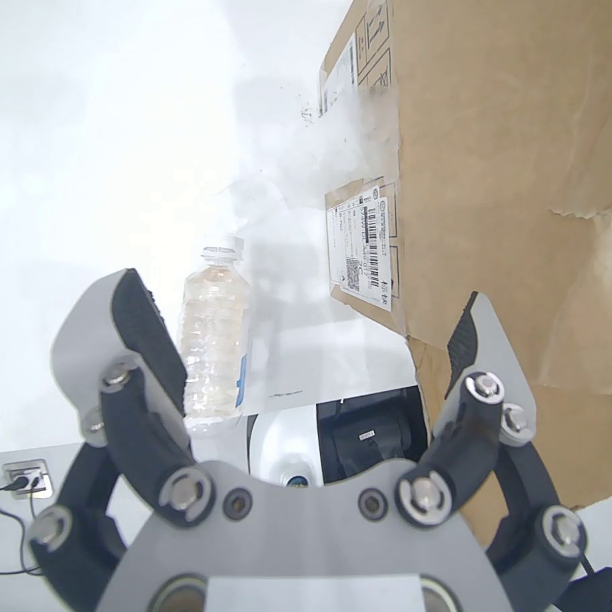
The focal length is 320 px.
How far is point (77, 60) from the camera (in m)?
0.265
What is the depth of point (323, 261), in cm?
34.5
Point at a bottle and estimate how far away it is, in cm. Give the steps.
Pixel: (213, 336)
Edges: (181, 335), (247, 338)
Size in the image = √((247 − 181)² + (338 − 335)²) = 66 px
Physical size ≈ 6.1 cm
Depth = focal length × physical size / size in the image = 320 × 6.1 / 66 = 29.6 cm
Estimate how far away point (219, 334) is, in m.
0.293
